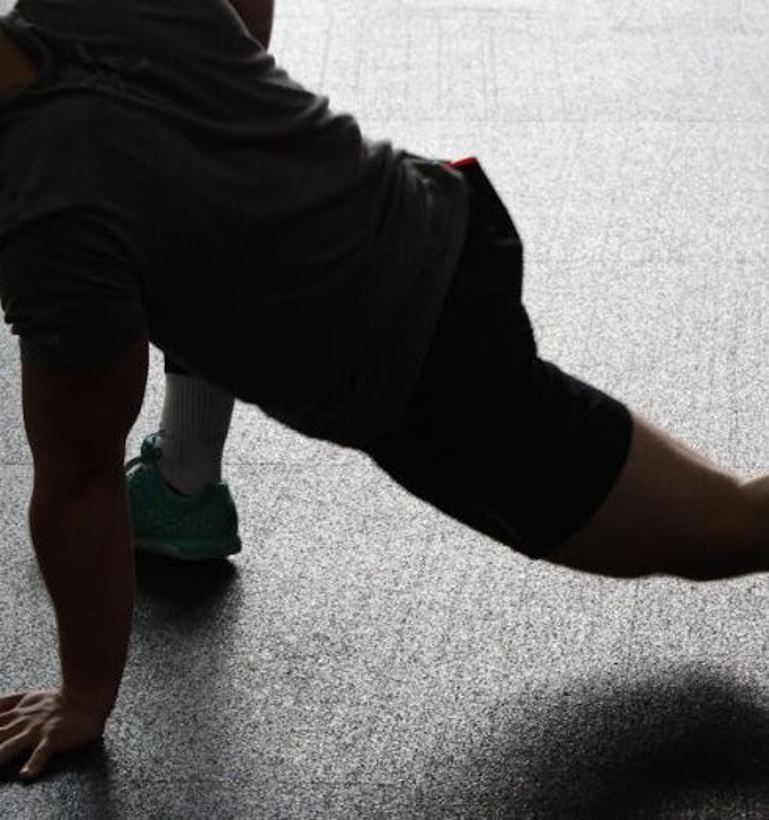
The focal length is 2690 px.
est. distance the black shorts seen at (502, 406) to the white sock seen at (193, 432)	0.6 m
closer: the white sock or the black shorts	the black shorts
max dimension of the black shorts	0.4 m
